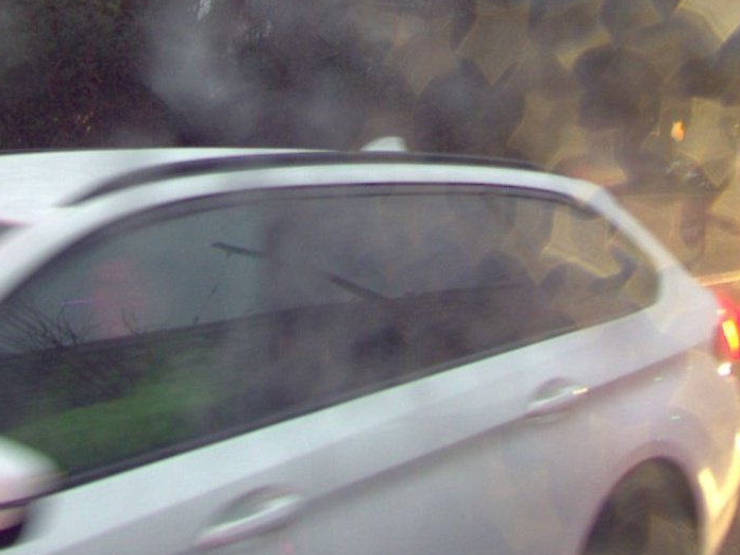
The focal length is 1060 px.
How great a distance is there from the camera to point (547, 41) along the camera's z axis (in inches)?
574

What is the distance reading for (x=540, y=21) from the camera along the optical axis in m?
14.4

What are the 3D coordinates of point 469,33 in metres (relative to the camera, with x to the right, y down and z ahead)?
(1.48, -3.56, 15.93)

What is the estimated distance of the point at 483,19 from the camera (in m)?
15.8

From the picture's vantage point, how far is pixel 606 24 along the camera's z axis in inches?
589

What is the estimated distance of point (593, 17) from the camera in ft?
48.9

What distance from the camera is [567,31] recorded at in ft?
48.2

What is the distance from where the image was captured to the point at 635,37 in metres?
15.0

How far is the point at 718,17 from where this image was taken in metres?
18.8

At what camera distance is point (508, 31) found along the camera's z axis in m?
14.1
